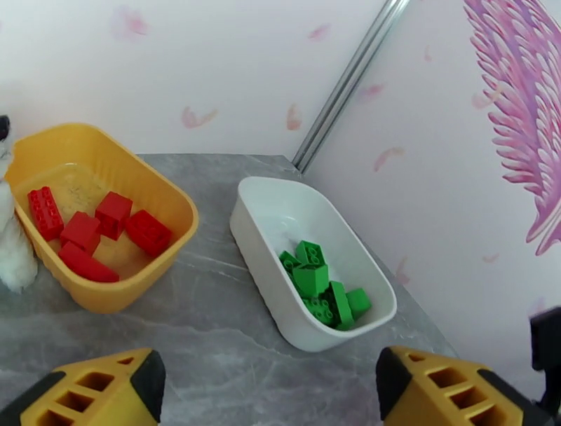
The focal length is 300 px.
Counting only the direction the gripper points, the yellow tray at column 172, row 204 is ahead of the jaw tips by 0.23 m.
For the fingers to line up with the yellow tray at column 172, row 204, the hand should shift 0.11 m left.
